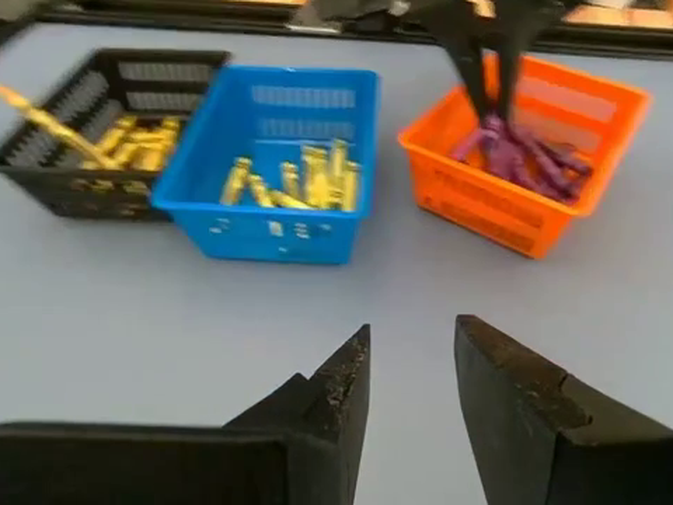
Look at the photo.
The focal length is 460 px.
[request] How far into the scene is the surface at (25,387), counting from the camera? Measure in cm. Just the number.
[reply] 23.6
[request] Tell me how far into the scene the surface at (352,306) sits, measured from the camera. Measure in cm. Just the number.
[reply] 26.2
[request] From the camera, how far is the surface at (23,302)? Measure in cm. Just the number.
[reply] 27.2
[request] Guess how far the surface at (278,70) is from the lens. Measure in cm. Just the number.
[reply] 33.0
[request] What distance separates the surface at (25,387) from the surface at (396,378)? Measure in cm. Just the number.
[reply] 18.8
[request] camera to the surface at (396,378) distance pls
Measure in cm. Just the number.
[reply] 23.1
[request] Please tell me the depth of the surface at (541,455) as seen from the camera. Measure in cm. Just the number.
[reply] 5.9
